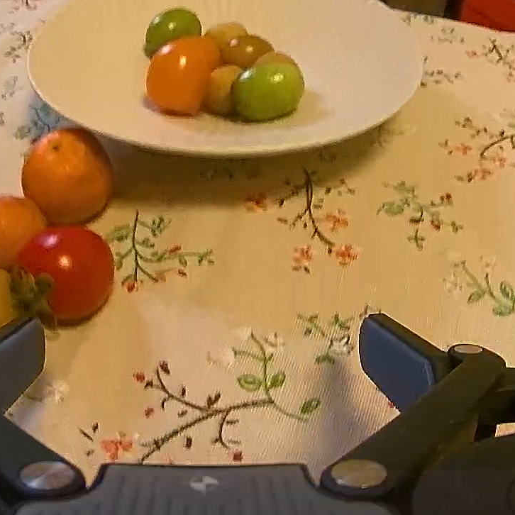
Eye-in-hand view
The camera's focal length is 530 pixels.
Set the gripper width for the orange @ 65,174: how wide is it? 3.8cm
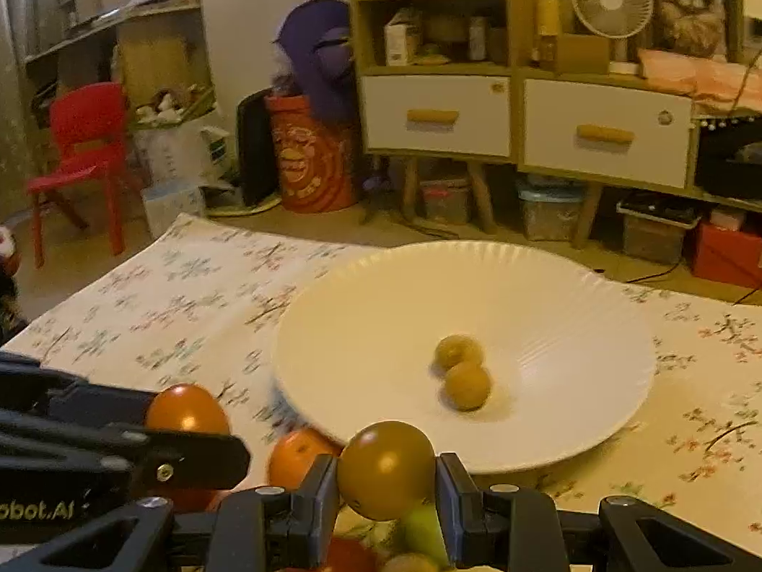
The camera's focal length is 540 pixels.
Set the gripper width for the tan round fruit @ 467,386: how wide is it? 2.6cm
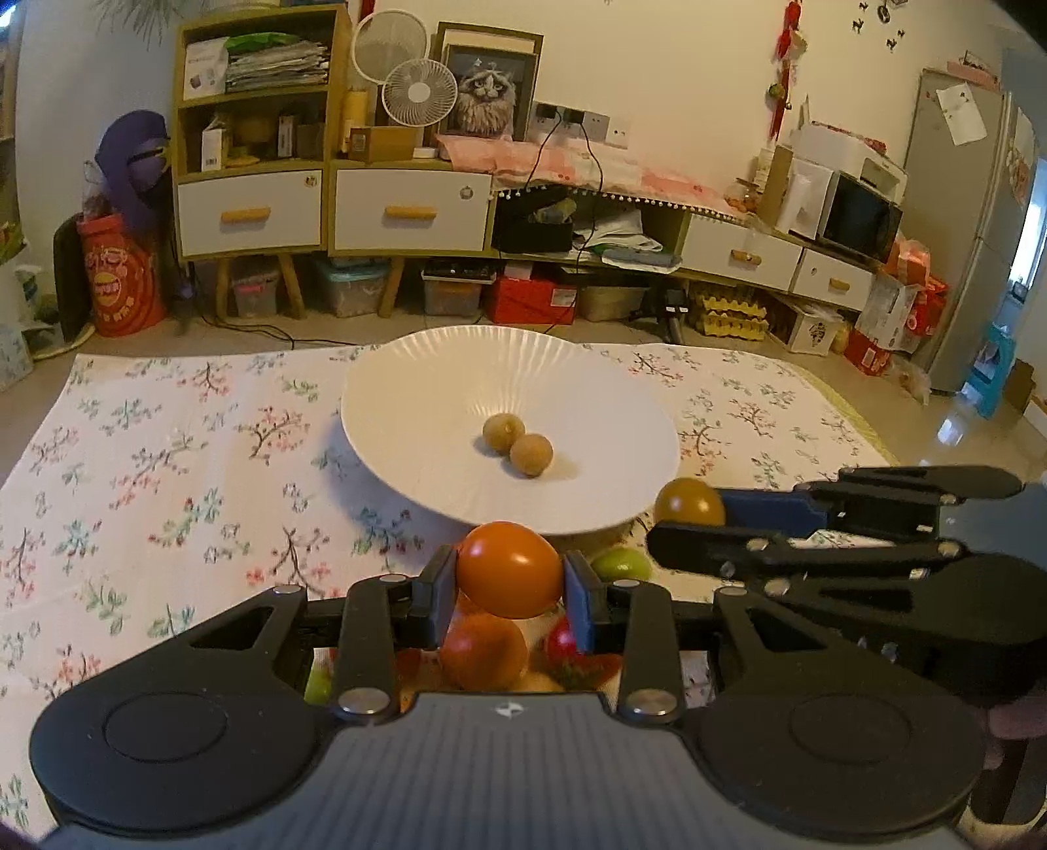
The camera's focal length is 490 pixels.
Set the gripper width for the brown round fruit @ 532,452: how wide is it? 2.6cm
